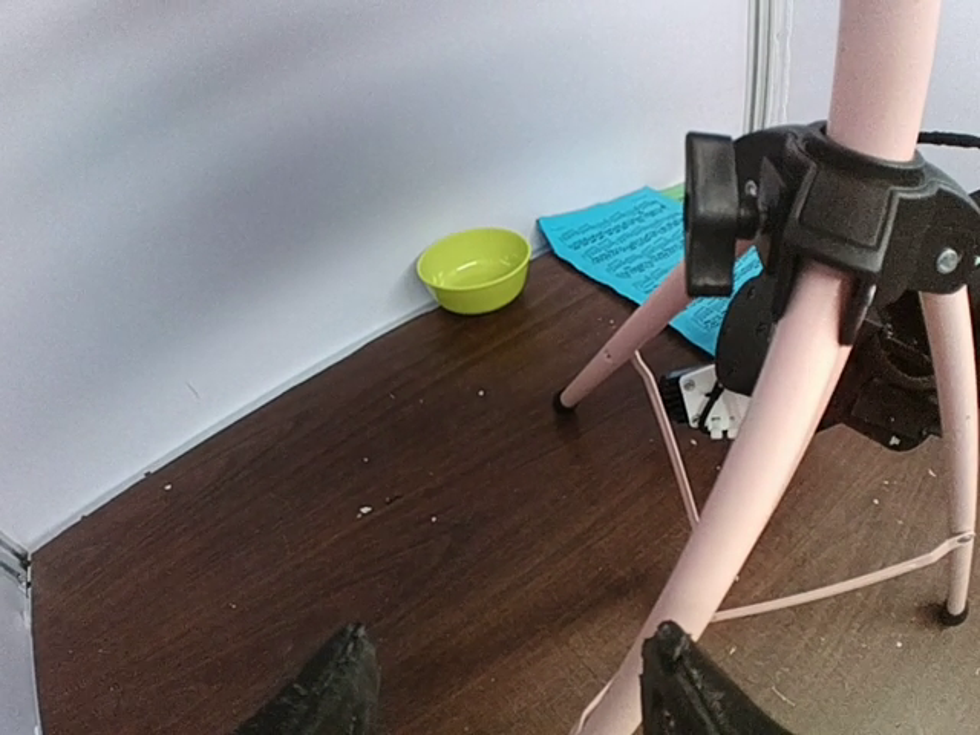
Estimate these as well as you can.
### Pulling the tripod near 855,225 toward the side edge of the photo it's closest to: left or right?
right

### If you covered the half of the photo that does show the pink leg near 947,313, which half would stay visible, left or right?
left

